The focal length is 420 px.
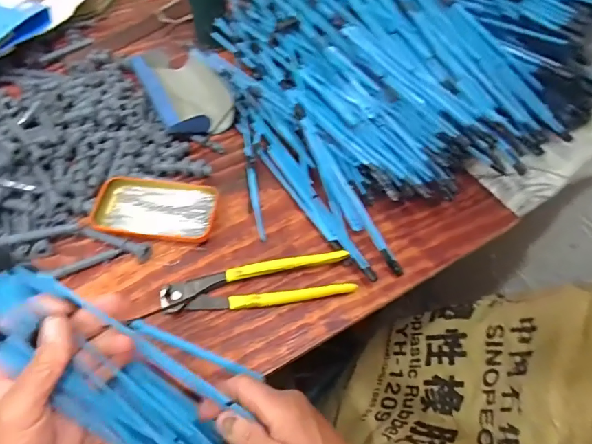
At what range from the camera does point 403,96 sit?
1.624 ft

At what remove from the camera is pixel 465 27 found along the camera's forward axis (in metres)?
0.535

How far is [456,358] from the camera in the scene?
72.8 centimetres

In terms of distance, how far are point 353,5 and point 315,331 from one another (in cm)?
40.4

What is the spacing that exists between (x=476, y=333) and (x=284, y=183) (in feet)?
1.385

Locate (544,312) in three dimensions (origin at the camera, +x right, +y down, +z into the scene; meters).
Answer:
(0.348, 0.129, 0.628)

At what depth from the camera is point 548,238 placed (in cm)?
82.3

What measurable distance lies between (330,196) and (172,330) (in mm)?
239

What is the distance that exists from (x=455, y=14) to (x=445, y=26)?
27mm

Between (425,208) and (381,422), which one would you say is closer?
(425,208)

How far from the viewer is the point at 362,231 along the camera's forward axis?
0.501 m

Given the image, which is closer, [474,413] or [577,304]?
[577,304]

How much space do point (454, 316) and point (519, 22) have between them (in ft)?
1.564

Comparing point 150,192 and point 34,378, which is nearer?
point 34,378

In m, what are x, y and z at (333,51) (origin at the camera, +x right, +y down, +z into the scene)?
(0.042, -0.204, 0.514)

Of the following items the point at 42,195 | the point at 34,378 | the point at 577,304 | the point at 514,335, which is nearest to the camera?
the point at 34,378

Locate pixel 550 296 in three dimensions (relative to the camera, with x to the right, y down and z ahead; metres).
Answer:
(0.364, 0.108, 0.641)

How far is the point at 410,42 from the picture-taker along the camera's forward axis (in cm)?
52.2

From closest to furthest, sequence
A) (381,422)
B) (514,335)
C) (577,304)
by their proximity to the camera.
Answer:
(577,304), (514,335), (381,422)

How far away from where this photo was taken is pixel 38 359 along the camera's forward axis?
0.832 ft

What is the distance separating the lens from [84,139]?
549 millimetres

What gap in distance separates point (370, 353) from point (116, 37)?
0.807m

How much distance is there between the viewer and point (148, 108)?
59.2cm
